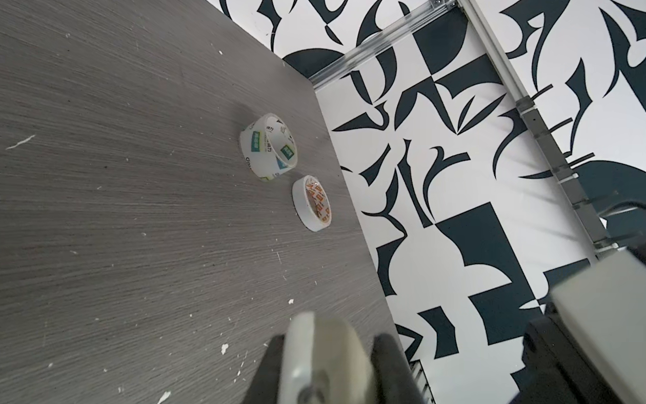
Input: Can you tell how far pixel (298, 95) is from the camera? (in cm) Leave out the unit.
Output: 79.8
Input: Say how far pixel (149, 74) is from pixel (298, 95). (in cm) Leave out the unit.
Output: 44.0
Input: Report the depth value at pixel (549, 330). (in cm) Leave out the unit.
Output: 14.9
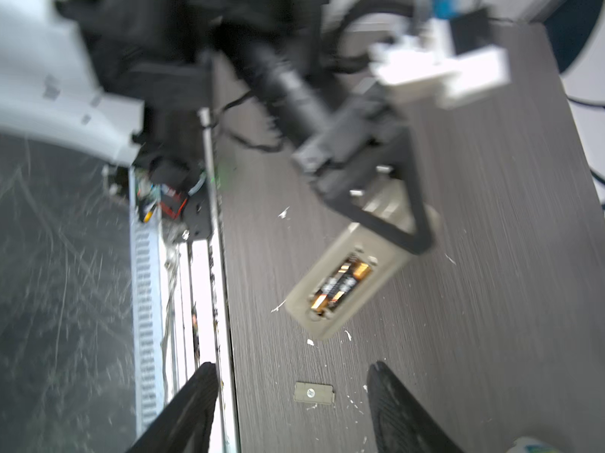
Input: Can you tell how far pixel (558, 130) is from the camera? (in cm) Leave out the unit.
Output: 52.2
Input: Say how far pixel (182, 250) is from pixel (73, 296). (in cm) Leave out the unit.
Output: 15.7
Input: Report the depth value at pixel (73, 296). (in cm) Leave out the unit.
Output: 34.7
